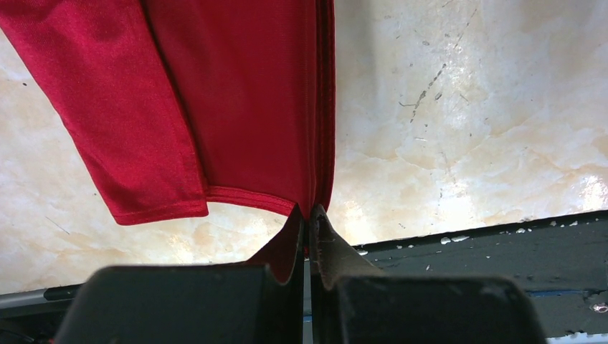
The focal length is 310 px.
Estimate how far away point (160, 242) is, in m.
0.22
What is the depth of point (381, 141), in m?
0.17
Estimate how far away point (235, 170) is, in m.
0.19
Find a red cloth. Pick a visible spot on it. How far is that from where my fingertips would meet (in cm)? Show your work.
Where the fingertips would meet: at (309, 212), depth ≈ 14.9 cm
Red cloth: at (186, 82), depth ≈ 16.0 cm
Ahead = object depth - fingertip depth = 16.0 - 14.9 = 1.1 cm
Right of the fingertips ≈ -6.4 cm
Down from the fingertips ≈ -6.6 cm
Distance = √(ahead² + right² + down²) = √(1.1² + (-6.4)² + (-6.6)²) = 9.3 cm
